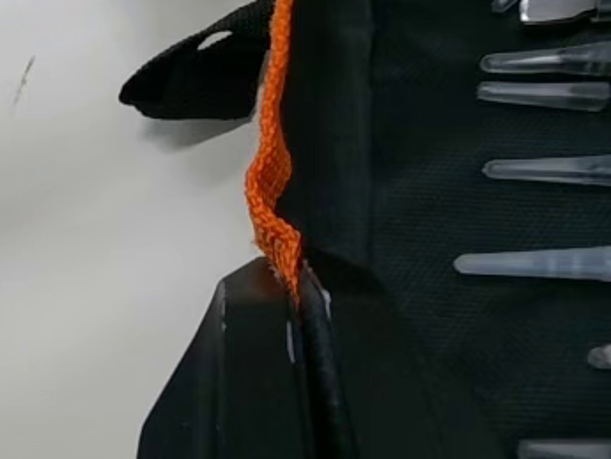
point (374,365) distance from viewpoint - 2.7 in
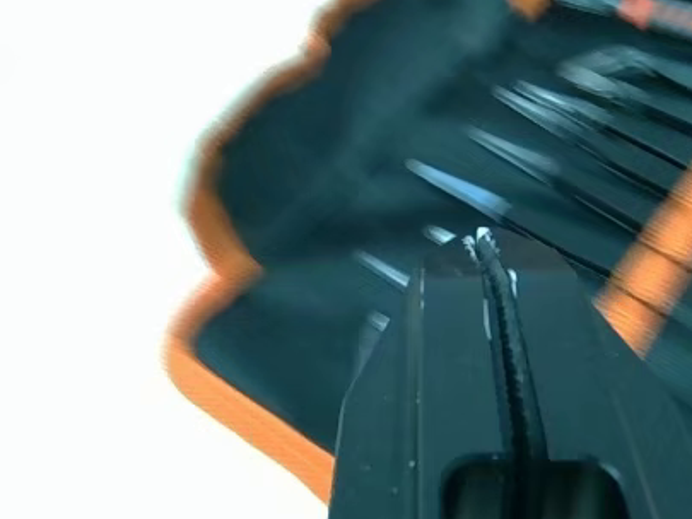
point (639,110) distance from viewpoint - 7.4 in
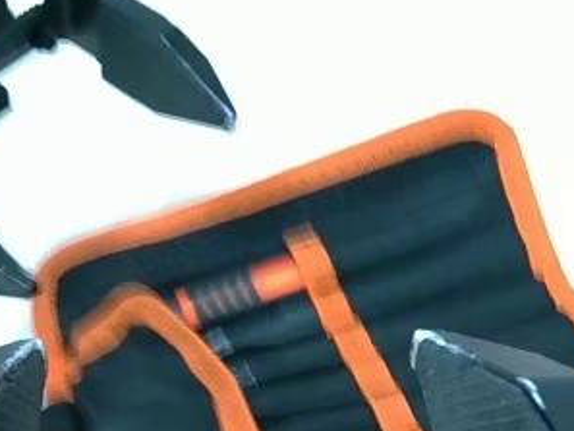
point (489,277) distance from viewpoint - 9.8 in
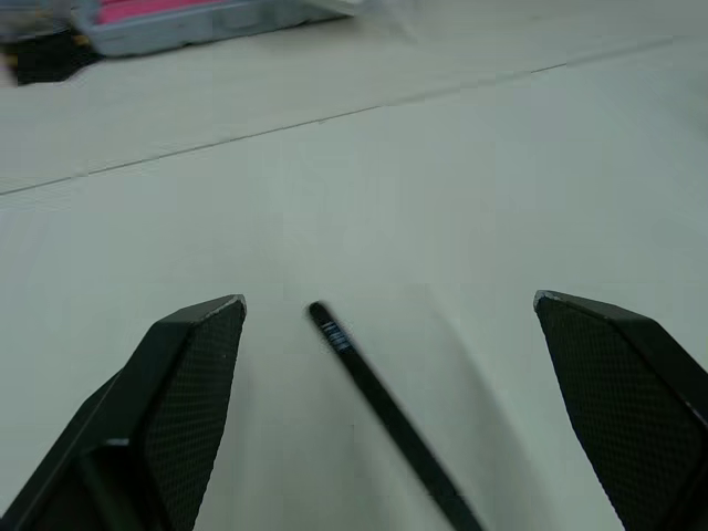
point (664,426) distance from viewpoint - 2.4 in
